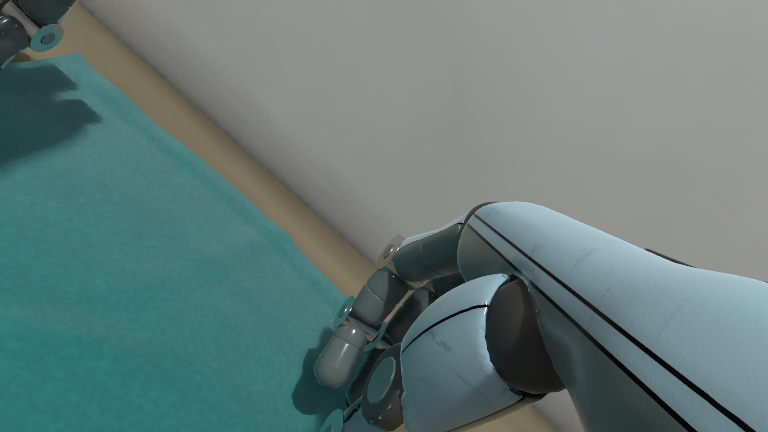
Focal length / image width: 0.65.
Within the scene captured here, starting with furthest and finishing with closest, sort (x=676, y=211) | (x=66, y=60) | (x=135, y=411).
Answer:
(x=676, y=211) > (x=66, y=60) > (x=135, y=411)

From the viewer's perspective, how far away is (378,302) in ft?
0.677

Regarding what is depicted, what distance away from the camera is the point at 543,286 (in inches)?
3.87

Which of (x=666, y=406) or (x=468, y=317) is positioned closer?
(x=666, y=406)

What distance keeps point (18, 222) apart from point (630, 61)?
32.6 centimetres

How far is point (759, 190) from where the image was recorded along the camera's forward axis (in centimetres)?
31.2

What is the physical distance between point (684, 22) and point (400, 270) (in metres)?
0.233

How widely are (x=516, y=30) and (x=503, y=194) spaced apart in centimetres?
10.6

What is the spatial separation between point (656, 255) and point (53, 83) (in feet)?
0.994

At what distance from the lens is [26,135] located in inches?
9.28

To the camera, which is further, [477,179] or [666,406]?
[477,179]

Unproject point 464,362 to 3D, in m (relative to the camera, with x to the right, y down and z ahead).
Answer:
(0.017, 0.032, 0.108)

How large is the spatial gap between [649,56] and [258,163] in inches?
10.60

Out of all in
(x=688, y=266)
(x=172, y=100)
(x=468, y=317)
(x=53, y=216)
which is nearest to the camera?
(x=688, y=266)

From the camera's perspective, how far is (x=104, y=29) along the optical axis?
35.7 centimetres

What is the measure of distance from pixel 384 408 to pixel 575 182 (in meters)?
0.251

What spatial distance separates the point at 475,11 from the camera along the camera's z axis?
31.0 cm

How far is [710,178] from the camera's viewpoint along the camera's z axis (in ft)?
1.034

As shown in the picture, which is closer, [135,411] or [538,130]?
[135,411]

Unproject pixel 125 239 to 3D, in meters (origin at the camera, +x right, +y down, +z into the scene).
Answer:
(-0.119, 0.011, 0.232)

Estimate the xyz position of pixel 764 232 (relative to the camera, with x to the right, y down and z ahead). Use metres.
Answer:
(0.242, 0.010, 0.319)

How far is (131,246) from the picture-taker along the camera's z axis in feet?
0.760

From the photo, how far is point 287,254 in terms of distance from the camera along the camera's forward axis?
12.09 inches
